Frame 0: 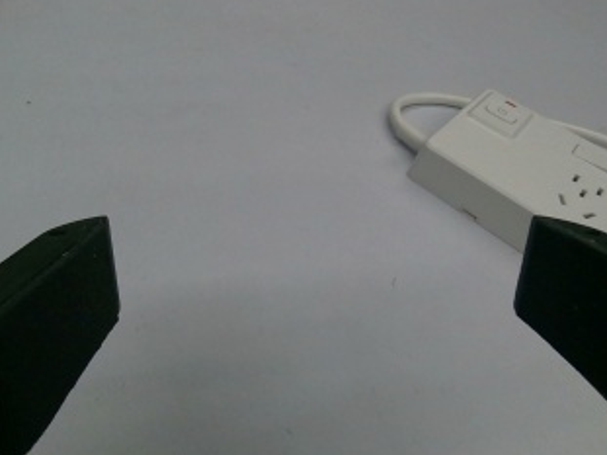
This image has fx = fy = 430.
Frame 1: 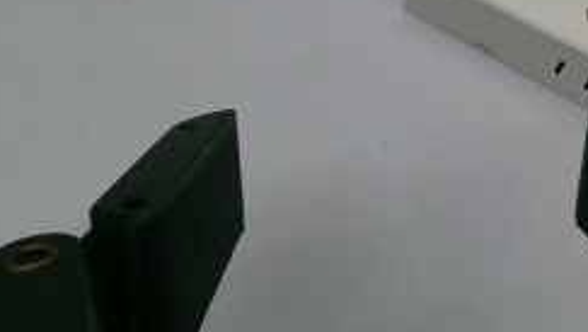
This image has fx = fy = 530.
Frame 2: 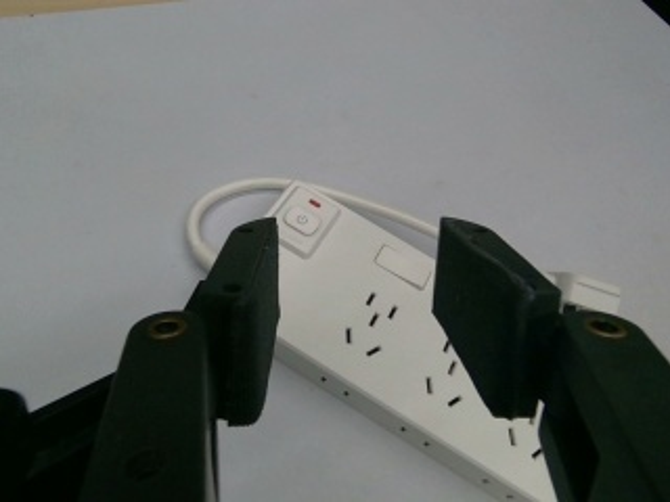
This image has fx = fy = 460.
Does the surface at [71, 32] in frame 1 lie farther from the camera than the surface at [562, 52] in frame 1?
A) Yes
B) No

A) Yes

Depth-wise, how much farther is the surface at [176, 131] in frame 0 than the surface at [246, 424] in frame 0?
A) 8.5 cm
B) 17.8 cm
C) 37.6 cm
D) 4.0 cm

A) 8.5 cm

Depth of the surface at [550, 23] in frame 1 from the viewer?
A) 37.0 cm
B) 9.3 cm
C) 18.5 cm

C) 18.5 cm

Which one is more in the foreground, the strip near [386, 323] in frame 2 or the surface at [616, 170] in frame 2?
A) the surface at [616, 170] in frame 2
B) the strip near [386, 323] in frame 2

B) the strip near [386, 323] in frame 2

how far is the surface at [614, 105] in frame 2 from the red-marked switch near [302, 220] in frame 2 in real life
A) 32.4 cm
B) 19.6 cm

A) 32.4 cm

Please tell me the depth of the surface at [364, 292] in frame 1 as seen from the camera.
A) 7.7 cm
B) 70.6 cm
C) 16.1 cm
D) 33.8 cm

C) 16.1 cm

